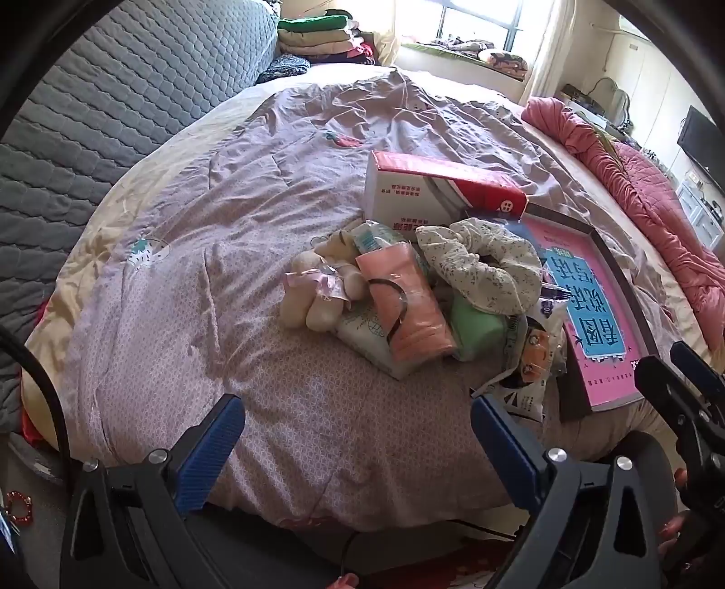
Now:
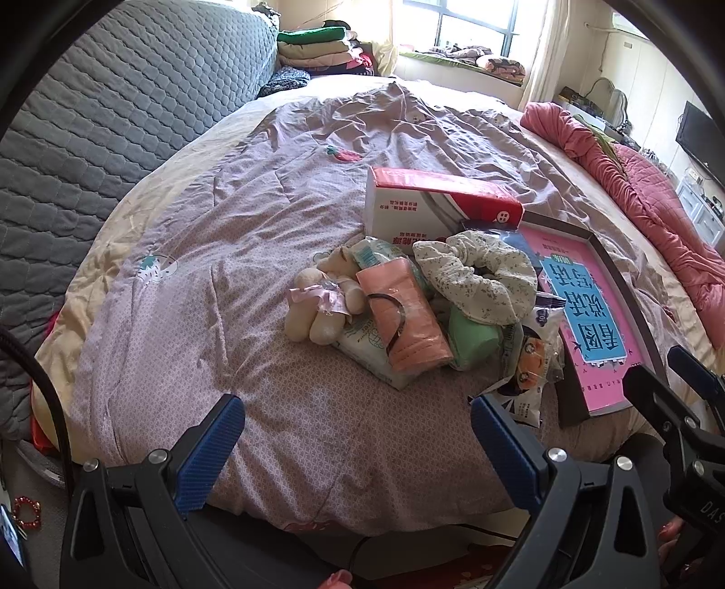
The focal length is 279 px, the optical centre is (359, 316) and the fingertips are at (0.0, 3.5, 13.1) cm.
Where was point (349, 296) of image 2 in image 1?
[348, 281]
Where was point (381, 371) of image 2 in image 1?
[380, 360]
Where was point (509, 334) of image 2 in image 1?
[513, 325]
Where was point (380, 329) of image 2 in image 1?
[381, 316]
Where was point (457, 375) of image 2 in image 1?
[459, 366]
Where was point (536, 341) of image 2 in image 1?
[540, 333]
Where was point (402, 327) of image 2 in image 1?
[404, 315]
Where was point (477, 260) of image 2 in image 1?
[481, 248]
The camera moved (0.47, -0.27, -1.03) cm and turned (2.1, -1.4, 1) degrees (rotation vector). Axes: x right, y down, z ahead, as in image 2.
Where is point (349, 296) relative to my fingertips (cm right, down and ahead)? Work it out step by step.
In image 1: (348, 281)
Lens distortion: small
Without the rotation = (348, 281) rotated by (-2.1, 1.4, -1) degrees = (354, 292)
Shift in x = 354 - 349 = 5 px, too small to triangulate
Estimated depth ≈ 23.0 cm
Right of the camera = (x - centre x) × depth / focal length = (349 - 359) × 23.0 / 279 = -0.8 cm
Down from the camera = (y - centre y) × depth / focal length = (296 - 316) × 23.0 / 279 = -1.6 cm
Offset = (right, down, depth) - fingertips = (-0.8, -1.6, 23.0) - (0.0, 3.5, 13.1) = (-0.8, -5.1, 9.9) cm
Between the fingers? no
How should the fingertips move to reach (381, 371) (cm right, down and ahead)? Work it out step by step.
In image 1: (380, 360)
Lens distortion: small
Without the rotation = (380, 360) rotated by (-2.1, 1.4, -1) degrees = (388, 370)
Shift in x = 388 - 381 = 7 px, too small to triangulate
Estimated depth ≈ 21.5 cm
Right of the camera = (x - centre x) × depth / focal length = (381 - 359) × 21.5 / 279 = 1.7 cm
Down from the camera = (y - centre y) × depth / focal length = (371 - 316) × 21.5 / 279 = 4.2 cm
Offset = (right, down, depth) - fingertips = (1.7, 4.2, 21.5) - (0.0, 3.5, 13.1) = (1.7, 0.7, 8.4) cm
Between the fingers? no
